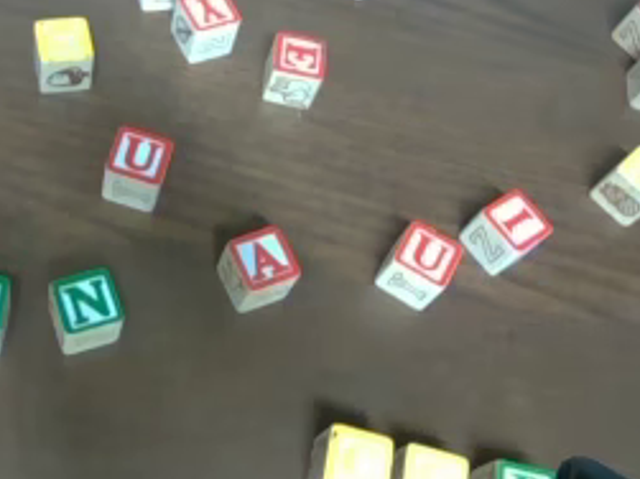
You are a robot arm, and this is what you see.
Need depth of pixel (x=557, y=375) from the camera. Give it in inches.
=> 18.8 inches.
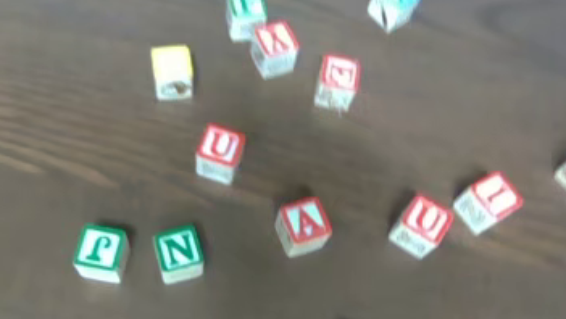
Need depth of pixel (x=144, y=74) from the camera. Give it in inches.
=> 17.7 inches.
